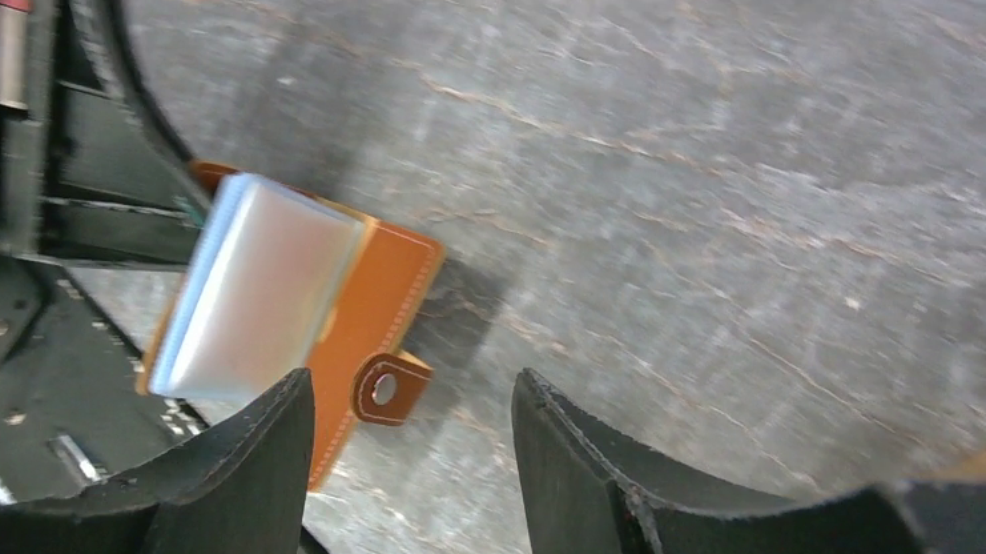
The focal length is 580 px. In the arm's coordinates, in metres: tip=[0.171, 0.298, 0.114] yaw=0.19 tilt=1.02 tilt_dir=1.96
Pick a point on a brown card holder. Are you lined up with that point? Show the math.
Brown card holder: pixel (369, 378)
Spot straight below the gripper: (491, 376)
Offset right in the image: about -0.044 m
Offset up in the image: about -0.001 m
Image right, in the arm's axes = (cos(yaw), sin(yaw)) = (cos(0.19), sin(0.19)) = (0.982, 0.189)
Image up, in the arm's axes = (-sin(yaw), cos(yaw)) = (-0.189, 0.982)
Move = offset right * image right + offset up * image up = -0.044 * (0.982, 0.189) + (-0.001) * (-0.189, 0.982) = (-0.043, -0.009) m
Goal = tip + move = (0.171, 0.298) + (-0.043, -0.009) = (0.128, 0.289) m
Distance to move = sqrt((-0.043)^2 + (-0.009)^2) = 0.044 m
Lined up (within 0.02 m)? 0.044 >= 0.02, so no
